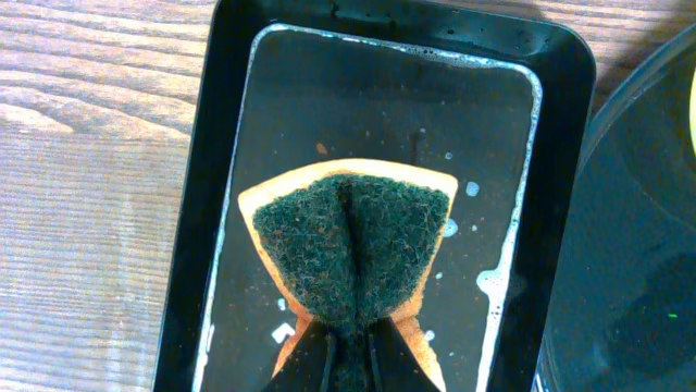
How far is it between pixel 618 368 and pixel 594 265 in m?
0.064

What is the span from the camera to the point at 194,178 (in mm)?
175

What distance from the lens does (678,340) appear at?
0.675ft

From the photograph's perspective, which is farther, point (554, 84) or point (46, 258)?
point (46, 258)

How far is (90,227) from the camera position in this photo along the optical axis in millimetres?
215

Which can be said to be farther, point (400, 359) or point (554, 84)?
point (554, 84)

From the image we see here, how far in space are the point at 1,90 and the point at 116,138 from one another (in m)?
0.076

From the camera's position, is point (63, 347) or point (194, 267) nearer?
point (194, 267)

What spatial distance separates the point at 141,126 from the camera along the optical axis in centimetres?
21.2

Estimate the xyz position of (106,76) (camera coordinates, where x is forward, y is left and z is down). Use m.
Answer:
(0.212, 0.149, -0.073)

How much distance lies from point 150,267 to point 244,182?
80mm

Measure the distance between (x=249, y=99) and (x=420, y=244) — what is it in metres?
0.157

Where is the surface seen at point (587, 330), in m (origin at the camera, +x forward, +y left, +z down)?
(0.206, -0.139, 0.079)

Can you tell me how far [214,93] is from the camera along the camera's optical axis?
0.179m

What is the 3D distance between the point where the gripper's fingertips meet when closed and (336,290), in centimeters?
1.9

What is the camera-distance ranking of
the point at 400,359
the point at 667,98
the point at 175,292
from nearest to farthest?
the point at 400,359
the point at 175,292
the point at 667,98

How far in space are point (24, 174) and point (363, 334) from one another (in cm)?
24.9

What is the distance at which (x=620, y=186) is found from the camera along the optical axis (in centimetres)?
20.2

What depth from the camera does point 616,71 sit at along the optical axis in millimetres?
206

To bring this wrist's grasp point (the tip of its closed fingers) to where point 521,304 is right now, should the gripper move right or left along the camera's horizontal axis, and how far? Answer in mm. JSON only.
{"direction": "right", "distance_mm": 96}

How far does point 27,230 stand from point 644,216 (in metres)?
0.371

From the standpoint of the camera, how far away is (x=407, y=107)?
205 millimetres

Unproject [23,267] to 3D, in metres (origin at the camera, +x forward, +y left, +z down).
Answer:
(0.217, 0.203, 0.044)

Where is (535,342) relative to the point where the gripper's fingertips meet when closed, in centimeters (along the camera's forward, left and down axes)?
(8.1, -9.4, 4.0)

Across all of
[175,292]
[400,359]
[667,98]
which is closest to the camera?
[400,359]

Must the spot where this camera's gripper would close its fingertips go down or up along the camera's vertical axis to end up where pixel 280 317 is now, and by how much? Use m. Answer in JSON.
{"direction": "down", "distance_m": 0.038}

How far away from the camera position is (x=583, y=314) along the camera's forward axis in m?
0.205
